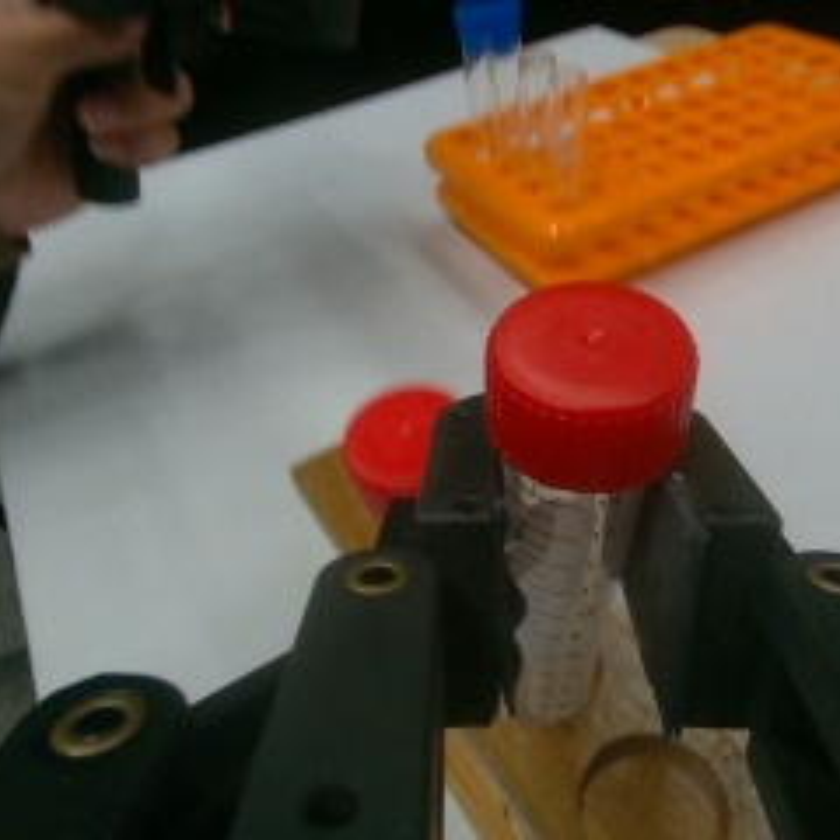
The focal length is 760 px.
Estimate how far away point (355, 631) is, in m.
0.06
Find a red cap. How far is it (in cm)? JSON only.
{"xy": [589, 351], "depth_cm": 7.9}
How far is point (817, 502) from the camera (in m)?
0.26
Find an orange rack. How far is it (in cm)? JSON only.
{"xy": [743, 124], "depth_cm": 37.3}
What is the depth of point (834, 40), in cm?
142.5
